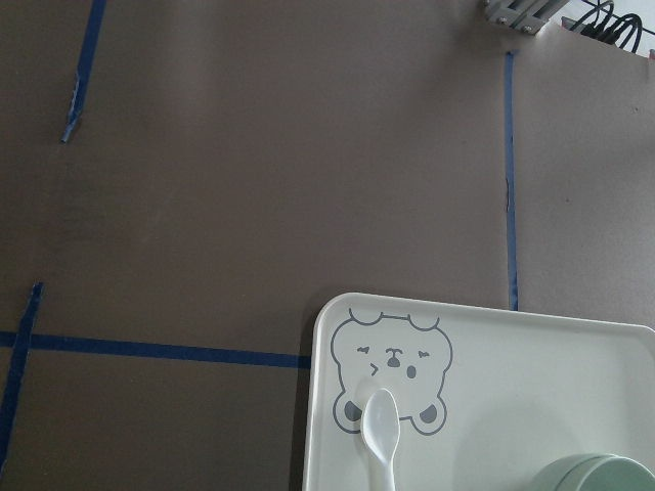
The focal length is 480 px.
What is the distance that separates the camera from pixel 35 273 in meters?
0.327

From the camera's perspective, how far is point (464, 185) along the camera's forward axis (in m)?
0.457

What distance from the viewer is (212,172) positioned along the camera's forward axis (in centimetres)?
38.1

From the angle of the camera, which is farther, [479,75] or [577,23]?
[577,23]

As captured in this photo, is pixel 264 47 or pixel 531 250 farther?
pixel 531 250

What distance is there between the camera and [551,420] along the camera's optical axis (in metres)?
0.431

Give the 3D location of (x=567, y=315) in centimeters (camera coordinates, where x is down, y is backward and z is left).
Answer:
(6.5, -46.3, -23.3)

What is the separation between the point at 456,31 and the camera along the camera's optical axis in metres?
0.495

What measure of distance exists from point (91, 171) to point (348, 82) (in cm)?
23.4

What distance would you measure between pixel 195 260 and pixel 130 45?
0.183 meters

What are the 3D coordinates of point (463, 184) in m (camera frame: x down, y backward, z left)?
(-0.061, -0.457, -0.129)

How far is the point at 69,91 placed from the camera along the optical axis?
0.359 meters

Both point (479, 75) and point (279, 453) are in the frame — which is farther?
point (479, 75)

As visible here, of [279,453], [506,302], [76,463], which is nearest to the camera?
[76,463]

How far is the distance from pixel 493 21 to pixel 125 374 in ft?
1.634

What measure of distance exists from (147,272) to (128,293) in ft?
0.064

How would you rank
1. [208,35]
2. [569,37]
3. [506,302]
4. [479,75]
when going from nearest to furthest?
[208,35] → [506,302] → [479,75] → [569,37]

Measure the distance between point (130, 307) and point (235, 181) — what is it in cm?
12.6

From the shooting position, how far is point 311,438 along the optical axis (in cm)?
35.7

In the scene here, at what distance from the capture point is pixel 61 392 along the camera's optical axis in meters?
0.317

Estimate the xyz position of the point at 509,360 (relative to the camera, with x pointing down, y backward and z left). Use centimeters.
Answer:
(10.2, -43.1, -16.4)

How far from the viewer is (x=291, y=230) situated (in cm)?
39.2

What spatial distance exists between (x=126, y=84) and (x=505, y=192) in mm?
355
